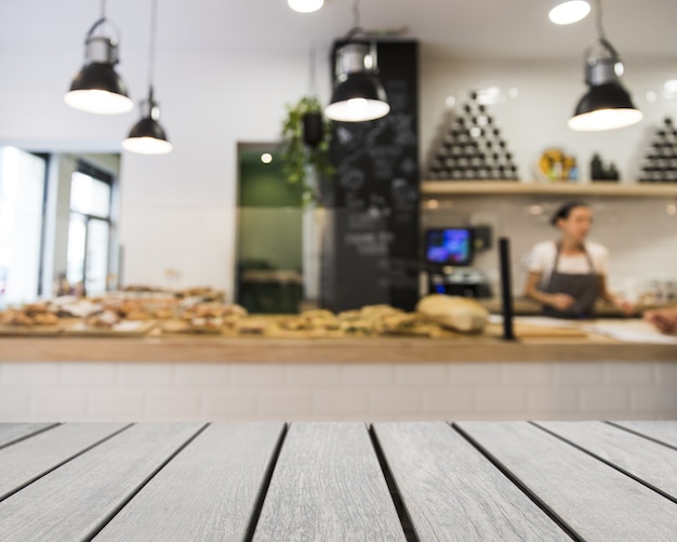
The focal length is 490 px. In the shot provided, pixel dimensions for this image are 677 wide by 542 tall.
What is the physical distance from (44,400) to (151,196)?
105 inches

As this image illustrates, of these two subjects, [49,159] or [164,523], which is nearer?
[164,523]

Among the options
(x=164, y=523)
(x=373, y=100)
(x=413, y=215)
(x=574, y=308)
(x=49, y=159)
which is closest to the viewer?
(x=164, y=523)

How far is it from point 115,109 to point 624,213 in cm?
443

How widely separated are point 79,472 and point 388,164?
3.78 m

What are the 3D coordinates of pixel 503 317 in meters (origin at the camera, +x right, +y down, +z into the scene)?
(0.75, 0.21, 2.21)

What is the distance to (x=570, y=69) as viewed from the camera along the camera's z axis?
183 inches

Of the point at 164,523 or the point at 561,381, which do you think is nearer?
the point at 164,523

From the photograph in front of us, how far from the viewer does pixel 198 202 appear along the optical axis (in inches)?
175

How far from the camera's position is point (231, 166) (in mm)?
4461

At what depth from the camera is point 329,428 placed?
1043 mm

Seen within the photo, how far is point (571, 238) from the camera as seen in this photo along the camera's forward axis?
3.09m

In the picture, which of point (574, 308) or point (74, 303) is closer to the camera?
point (74, 303)

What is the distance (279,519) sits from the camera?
2.00 ft

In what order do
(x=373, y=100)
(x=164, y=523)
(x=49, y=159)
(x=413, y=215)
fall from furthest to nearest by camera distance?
(x=49, y=159) > (x=413, y=215) > (x=373, y=100) > (x=164, y=523)

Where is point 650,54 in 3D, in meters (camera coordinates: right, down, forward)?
(2.89, -2.00, 4.52)

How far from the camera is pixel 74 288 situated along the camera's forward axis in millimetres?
2305

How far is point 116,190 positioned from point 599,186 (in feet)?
17.3

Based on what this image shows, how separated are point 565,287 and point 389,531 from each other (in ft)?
8.80

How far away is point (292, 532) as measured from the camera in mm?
579

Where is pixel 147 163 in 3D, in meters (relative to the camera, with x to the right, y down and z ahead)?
(-1.72, -0.97, 4.40)

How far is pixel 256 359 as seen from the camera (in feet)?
6.88

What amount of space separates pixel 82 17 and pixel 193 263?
279 centimetres
